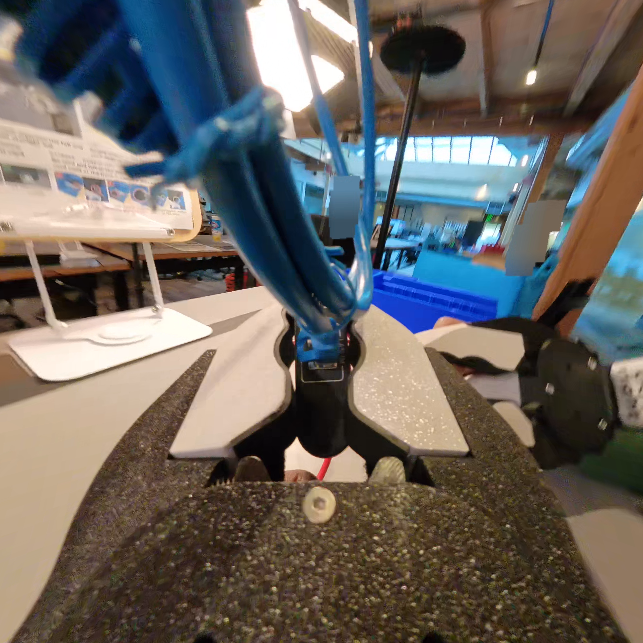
[request] From this vantage point, how far off is the point at (115,417)? Measure in millimeters. Format: JSON
[reply] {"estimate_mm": 280}
[request] I need to know: is the point at (400,396) nearer the camera than the point at (348,479) is? Format: JSON
[reply] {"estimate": true}
[request] Find the real distance, not the image one, between the point at (400,396) and the point at (115,417). Measure in millimeters. Format: JSON
[reply] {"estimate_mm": 321}
[request] Give me the depth of the point at (556,620). Measure in millimeters. Format: JSON
[reply] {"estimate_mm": 38}
[request] the depth at the point at (49,281)? Measure in millimeters. Format: JSON
[reply] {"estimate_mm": 1253}
[request] Check whether the distance from the camera to the point at (631,19) is below 1000 mm. Format: JSON
[reply] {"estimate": false}
